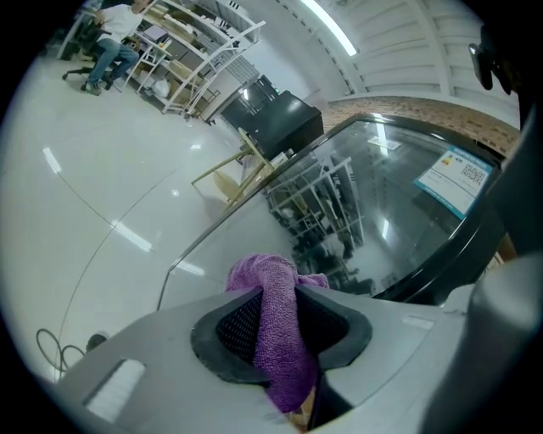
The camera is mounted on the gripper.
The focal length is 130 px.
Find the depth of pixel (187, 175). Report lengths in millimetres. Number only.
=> 1167
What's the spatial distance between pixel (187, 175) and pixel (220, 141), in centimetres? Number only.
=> 200.6
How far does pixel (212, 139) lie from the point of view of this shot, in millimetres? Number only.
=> 2296
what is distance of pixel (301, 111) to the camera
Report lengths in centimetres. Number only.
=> 70.9
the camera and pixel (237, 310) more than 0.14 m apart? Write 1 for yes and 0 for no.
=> 0
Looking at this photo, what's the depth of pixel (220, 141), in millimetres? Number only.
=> 2620
